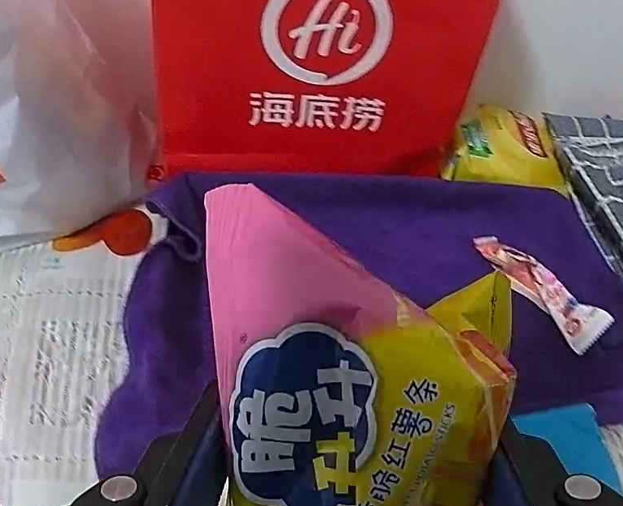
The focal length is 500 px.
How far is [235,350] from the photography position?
92 mm

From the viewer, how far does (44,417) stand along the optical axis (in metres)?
0.258

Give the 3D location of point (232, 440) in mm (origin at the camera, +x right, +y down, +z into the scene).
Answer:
(-15, 35, 88)

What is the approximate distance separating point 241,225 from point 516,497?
7.3cm

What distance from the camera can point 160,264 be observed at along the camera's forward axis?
0.299 metres

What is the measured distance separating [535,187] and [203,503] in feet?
1.322

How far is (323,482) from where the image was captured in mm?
84

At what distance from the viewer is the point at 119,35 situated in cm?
38.2

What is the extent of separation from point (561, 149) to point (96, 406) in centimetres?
42.7

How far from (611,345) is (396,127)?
9.00 inches

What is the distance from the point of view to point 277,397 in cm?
8.7

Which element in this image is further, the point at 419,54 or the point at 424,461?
the point at 419,54

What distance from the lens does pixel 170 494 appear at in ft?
0.244

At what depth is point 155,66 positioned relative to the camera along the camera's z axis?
0.304 m

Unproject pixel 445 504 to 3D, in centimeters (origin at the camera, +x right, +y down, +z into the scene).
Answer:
(2.6, 5.0, 8.7)

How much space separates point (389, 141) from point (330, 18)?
110mm

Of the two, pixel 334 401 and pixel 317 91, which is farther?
pixel 317 91

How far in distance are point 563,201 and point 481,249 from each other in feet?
0.339

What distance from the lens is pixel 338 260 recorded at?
3.76 inches

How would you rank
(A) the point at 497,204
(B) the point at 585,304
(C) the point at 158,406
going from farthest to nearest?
(A) the point at 497,204 → (B) the point at 585,304 → (C) the point at 158,406

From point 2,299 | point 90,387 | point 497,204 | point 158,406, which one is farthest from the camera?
point 497,204

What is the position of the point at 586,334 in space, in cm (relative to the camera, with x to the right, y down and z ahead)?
(19.5, 5.8, 31.3)

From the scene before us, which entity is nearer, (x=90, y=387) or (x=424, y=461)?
(x=424, y=461)
